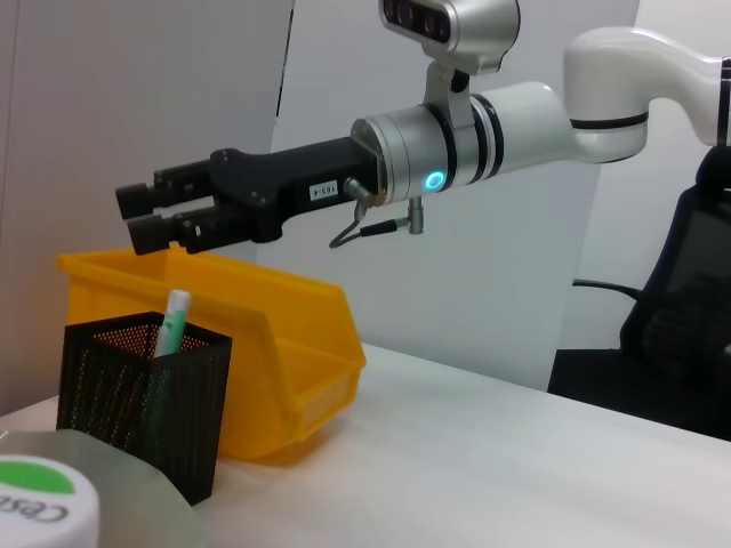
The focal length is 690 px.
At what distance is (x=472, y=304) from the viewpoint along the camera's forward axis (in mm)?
864

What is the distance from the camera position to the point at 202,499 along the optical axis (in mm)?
454

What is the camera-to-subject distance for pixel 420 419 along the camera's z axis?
661 millimetres

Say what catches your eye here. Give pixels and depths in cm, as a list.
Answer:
- pen holder [142,400]: 39.0 cm
- glue stick [175,323]: 43.2 cm

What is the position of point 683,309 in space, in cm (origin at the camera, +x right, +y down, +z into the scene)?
(99.7, 10.3, 215.0)

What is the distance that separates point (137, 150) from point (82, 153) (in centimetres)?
6.9

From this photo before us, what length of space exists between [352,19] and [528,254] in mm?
354

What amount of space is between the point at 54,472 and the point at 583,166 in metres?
0.772

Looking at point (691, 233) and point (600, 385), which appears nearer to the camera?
point (600, 385)

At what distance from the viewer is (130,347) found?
1.520ft

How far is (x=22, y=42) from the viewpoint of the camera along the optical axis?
1.682 ft

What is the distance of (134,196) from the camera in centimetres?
42.9

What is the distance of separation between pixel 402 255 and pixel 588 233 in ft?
5.902

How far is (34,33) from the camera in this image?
52.2cm

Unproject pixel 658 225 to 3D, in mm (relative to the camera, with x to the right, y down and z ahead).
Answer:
(1036, -176, 2419)

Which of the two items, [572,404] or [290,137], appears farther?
[290,137]

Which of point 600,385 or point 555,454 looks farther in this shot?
point 600,385

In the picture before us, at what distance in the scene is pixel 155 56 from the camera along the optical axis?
64.9cm
